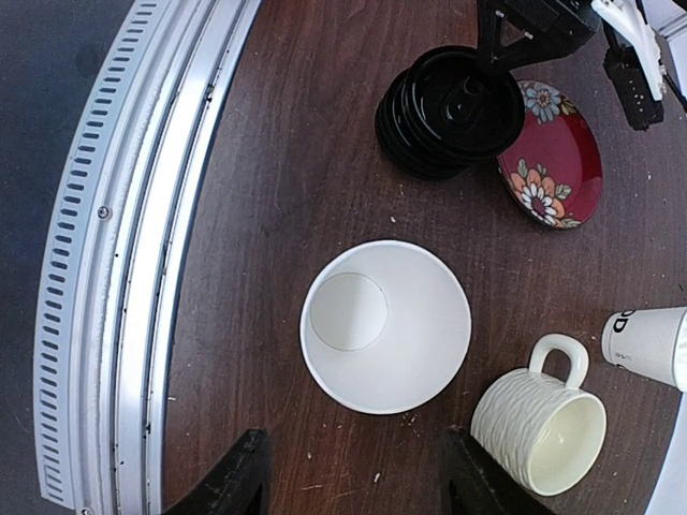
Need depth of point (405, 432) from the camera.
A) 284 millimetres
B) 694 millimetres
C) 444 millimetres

A) 284 millimetres

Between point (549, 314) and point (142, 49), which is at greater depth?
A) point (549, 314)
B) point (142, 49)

A) point (549, 314)

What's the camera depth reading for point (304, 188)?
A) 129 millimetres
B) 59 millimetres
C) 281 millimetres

C) 281 millimetres

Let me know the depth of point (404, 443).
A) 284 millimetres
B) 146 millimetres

A) 284 millimetres

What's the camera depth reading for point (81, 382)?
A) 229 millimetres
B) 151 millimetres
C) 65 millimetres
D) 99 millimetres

A) 229 millimetres

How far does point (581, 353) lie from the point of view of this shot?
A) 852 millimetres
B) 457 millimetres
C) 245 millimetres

C) 245 millimetres

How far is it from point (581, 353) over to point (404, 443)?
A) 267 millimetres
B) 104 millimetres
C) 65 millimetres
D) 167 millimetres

D) 167 millimetres

